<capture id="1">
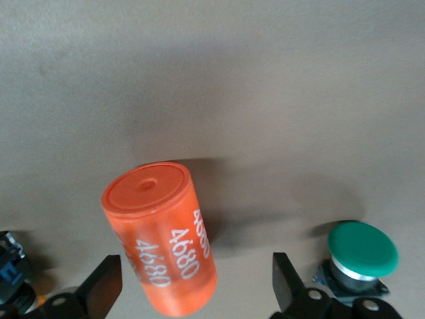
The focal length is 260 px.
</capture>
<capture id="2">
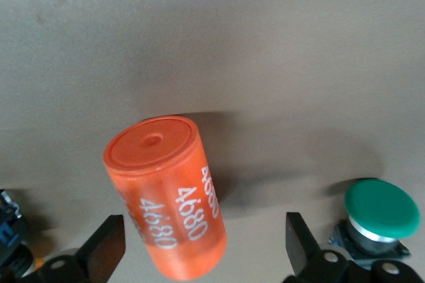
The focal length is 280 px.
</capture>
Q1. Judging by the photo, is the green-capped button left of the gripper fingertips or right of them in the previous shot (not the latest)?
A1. right

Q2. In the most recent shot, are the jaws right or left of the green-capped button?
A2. left

